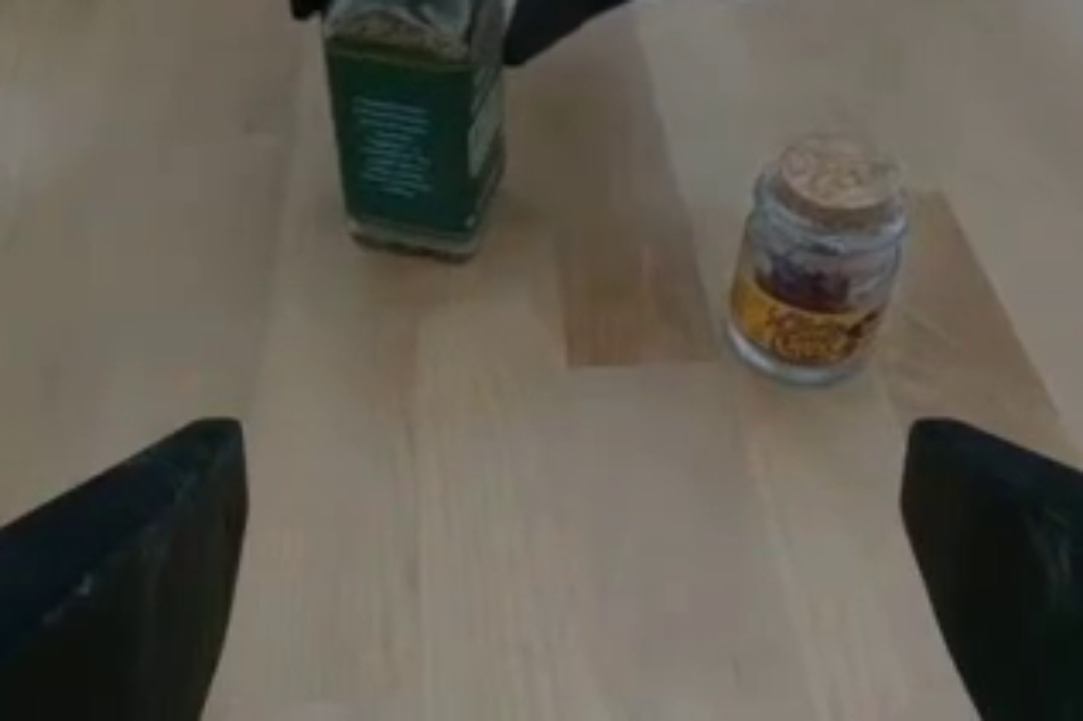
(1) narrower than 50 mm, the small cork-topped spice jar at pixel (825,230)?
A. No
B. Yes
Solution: B. Yes
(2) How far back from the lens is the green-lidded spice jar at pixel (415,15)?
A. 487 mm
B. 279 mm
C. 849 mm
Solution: B. 279 mm
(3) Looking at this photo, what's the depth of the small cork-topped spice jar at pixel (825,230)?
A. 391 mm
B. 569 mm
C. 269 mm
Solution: C. 269 mm
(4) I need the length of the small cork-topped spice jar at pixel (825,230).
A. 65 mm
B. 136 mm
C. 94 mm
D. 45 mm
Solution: A. 65 mm
